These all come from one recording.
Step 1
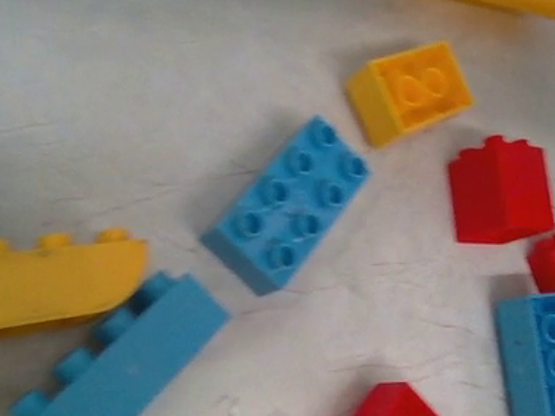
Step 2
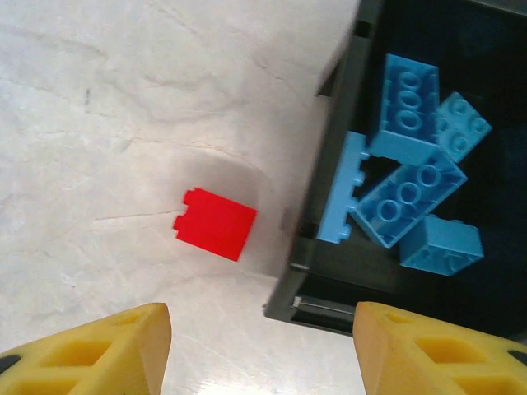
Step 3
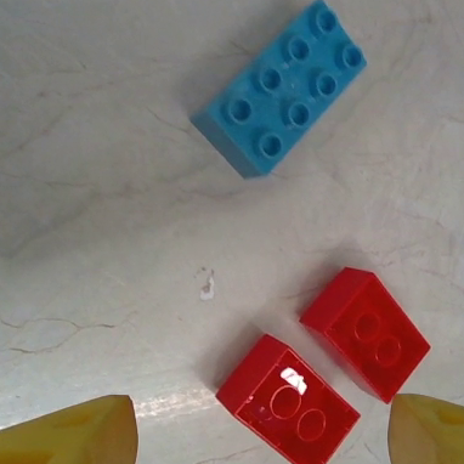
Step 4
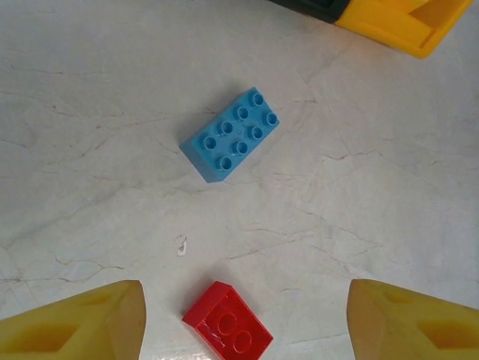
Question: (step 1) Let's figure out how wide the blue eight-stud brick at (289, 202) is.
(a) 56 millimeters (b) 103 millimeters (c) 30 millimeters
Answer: (c)

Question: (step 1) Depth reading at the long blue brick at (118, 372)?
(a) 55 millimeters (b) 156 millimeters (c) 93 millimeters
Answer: (b)

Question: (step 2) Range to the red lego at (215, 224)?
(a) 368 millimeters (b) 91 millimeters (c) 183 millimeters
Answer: (c)

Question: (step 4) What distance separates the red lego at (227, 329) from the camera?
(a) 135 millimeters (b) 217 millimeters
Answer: (b)

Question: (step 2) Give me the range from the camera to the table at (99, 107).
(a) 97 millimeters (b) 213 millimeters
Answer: (b)

